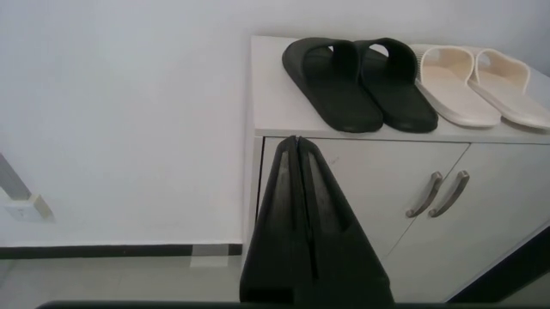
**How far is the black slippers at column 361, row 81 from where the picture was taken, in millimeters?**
364 mm.

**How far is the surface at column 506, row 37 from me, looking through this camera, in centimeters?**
57.6 cm.

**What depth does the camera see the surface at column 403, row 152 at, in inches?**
13.0 in.

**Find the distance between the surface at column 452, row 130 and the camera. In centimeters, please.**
32.9 cm.

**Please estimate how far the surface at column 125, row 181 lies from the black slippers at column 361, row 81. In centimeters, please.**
64.1 cm.

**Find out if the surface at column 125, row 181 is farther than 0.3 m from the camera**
Yes.

